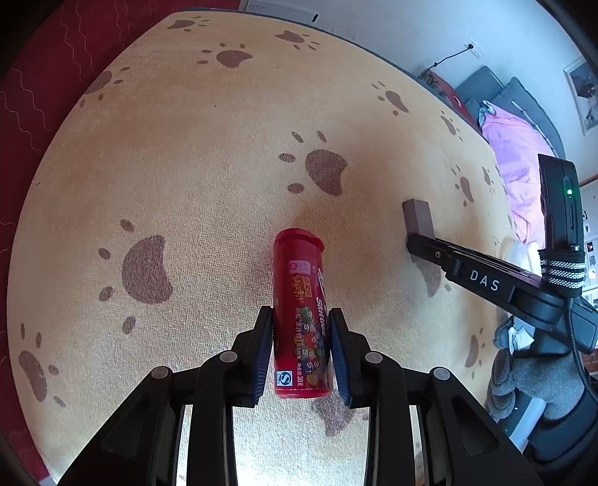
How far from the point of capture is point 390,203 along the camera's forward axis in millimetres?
200

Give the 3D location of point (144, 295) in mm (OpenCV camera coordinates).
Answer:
(-98, 26, 120)

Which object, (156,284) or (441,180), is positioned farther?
(441,180)

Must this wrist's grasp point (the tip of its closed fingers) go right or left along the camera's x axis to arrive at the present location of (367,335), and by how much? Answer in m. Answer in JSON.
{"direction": "right", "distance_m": 0.053}

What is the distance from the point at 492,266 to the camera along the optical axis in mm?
92

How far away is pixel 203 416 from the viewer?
47 millimetres

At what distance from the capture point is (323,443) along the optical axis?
0.137m

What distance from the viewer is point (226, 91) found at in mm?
165

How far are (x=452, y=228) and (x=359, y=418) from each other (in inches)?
9.07

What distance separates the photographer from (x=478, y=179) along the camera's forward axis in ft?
0.995

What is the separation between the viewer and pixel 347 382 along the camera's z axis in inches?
2.68

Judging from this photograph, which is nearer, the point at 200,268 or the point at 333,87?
the point at 200,268

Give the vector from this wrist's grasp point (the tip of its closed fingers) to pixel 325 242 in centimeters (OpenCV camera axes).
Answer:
(1.9, -4.3, 3.8)

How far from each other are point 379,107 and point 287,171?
0.560ft

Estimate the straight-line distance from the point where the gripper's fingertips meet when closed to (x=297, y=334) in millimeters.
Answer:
34

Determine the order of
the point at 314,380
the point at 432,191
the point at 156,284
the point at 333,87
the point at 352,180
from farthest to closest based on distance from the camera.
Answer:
the point at 432,191 > the point at 333,87 > the point at 352,180 > the point at 156,284 > the point at 314,380

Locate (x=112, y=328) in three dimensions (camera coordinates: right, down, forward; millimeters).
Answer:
(-121, 48, 106)

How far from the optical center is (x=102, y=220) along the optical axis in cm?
11.5

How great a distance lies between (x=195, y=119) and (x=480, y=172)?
1.496 ft

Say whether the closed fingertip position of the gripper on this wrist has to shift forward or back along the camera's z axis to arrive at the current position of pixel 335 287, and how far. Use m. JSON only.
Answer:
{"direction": "forward", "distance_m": 0.034}

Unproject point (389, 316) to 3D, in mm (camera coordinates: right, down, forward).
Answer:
(75, 52, 178)

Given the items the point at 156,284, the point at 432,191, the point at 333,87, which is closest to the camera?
the point at 156,284

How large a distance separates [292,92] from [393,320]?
23.4 cm

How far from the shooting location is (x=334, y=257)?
0.169 m

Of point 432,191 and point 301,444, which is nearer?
point 301,444

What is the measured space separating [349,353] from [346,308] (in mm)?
85

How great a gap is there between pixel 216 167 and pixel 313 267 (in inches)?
4.07
